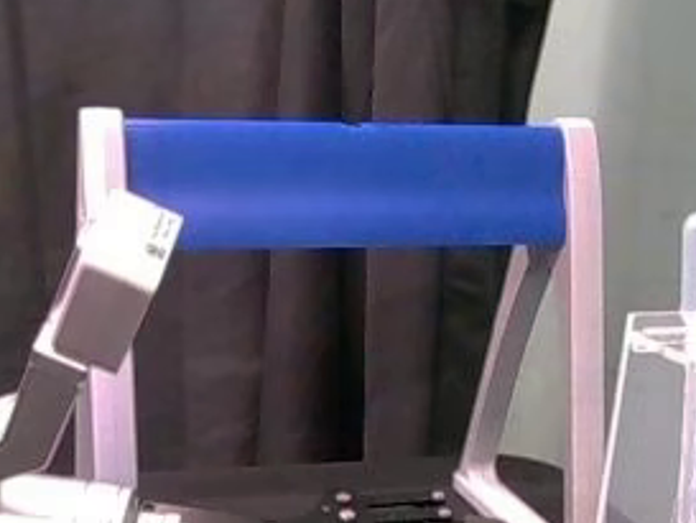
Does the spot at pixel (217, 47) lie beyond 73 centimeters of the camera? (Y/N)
Y

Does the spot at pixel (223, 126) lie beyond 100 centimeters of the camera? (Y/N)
N

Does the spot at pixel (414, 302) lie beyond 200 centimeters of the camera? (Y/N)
N

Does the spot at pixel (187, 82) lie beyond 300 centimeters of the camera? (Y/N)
N

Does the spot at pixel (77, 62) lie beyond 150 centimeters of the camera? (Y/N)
N

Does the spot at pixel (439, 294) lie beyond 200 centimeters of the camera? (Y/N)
N

